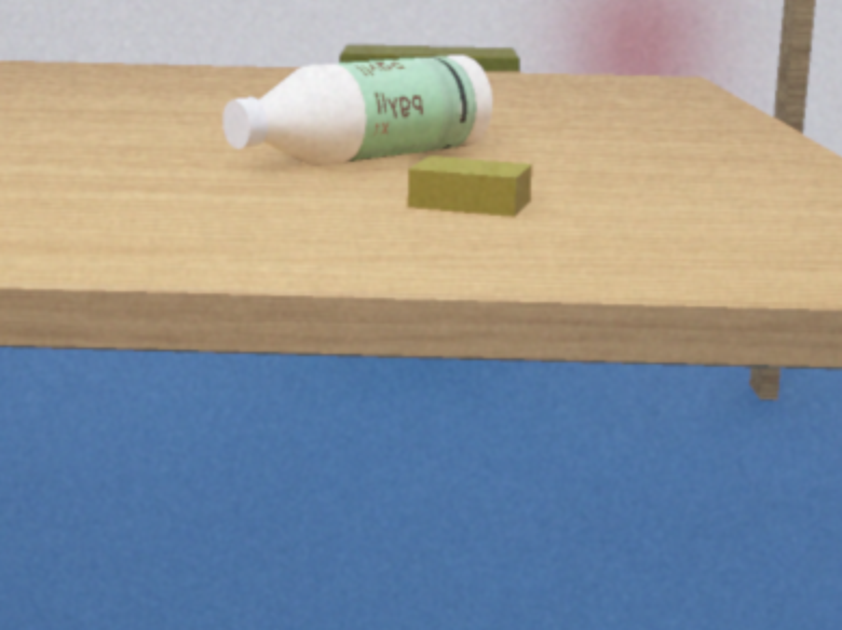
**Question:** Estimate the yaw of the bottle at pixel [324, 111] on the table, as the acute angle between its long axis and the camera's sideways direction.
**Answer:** about 41 degrees

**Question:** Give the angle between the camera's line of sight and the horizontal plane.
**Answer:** about 18 degrees

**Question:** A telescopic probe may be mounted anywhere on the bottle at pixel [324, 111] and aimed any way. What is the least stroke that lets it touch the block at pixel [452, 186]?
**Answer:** about 7.6 centimetres

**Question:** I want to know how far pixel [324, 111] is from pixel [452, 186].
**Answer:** about 12.9 centimetres

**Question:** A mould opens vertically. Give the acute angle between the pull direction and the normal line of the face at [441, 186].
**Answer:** about 90 degrees

